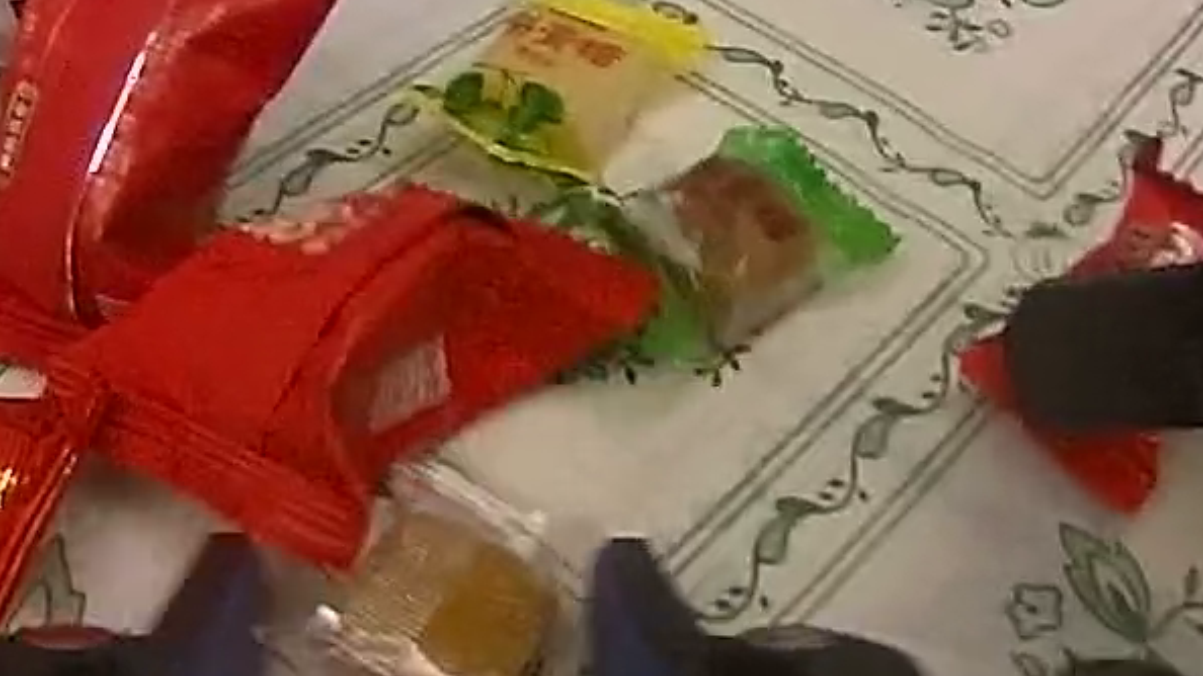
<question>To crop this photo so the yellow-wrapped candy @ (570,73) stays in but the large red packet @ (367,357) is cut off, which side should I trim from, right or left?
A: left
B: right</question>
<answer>A</answer>
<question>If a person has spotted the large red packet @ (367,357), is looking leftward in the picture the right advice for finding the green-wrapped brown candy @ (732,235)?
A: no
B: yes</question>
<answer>A</answer>
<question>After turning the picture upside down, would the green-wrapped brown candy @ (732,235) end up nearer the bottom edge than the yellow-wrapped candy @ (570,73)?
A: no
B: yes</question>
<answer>A</answer>
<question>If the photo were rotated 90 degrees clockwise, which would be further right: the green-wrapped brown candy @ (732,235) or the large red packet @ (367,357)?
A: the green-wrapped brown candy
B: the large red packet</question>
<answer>A</answer>
